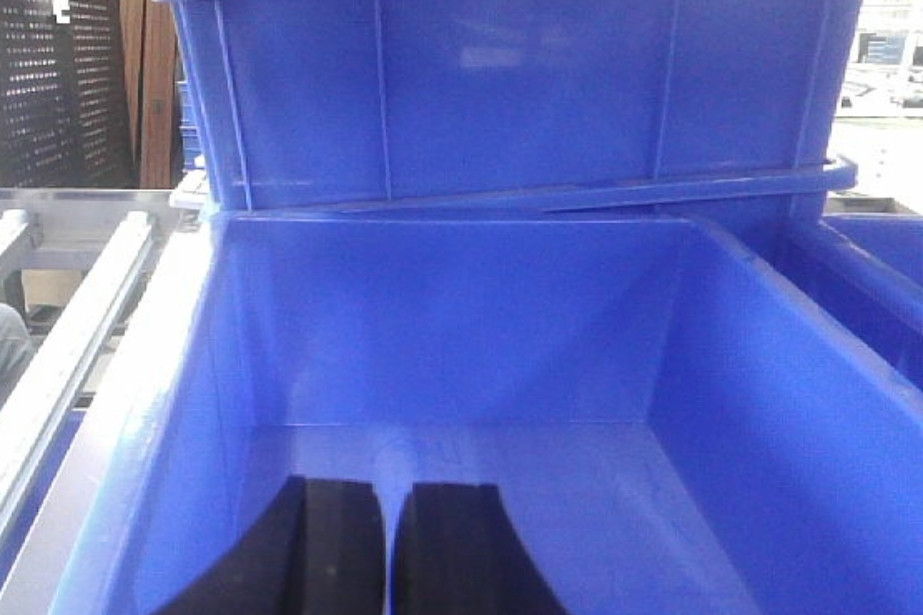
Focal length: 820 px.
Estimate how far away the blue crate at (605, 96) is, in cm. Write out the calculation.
Physical size ~ 43.5 cm
Endpoints: (197, 96), (837, 96)
Size in pixels = 837 - 197 = 640 px
Depth = focal length * physical size / size in pixels = 820 * 43.5 / 640 = 55.7 cm
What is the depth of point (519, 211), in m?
0.582
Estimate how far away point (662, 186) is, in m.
0.584
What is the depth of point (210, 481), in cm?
44.1
